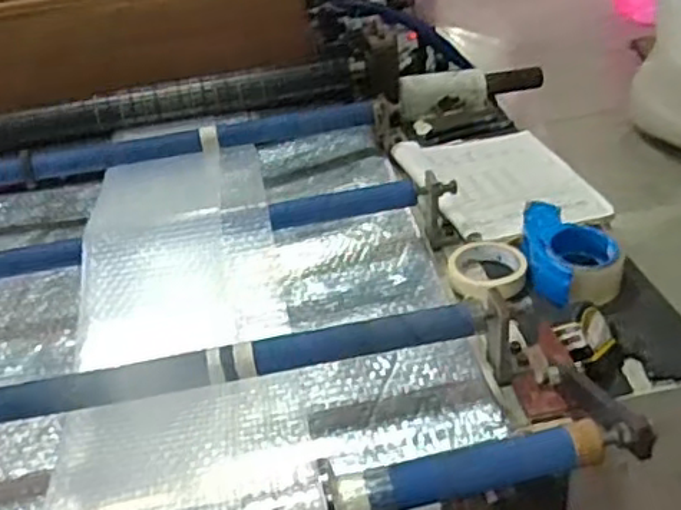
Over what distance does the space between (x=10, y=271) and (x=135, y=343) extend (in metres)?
0.375

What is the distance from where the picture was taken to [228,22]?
1360mm

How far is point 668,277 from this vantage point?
2.327 metres

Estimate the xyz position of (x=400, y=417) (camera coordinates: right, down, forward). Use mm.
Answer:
(62, 167, 821)

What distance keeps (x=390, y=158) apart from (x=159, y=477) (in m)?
0.639

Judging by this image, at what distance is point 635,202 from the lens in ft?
7.792

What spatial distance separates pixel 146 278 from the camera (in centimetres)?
93.3

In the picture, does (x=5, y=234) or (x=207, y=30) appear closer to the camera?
(x=5, y=234)

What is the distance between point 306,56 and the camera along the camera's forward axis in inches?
52.97

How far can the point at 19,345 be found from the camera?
996 millimetres

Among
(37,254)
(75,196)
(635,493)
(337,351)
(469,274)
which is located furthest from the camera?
(75,196)

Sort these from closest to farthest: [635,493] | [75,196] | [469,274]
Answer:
[635,493], [469,274], [75,196]

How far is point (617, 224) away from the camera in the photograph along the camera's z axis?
7.876 ft

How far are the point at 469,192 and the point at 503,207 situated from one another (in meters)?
0.063

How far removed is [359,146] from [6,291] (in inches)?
22.82

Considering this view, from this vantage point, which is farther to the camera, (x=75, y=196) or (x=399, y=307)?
(x=75, y=196)

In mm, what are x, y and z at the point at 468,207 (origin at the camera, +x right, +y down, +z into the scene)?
(178, -67, 1118)

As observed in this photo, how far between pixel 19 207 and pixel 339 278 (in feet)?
1.920

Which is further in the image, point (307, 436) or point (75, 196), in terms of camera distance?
point (75, 196)

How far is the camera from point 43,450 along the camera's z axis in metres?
0.833

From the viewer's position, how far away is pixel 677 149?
2573mm

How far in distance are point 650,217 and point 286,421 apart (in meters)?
1.814

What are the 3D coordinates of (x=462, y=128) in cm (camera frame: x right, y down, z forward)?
(20.4, -21.3, 134.2)
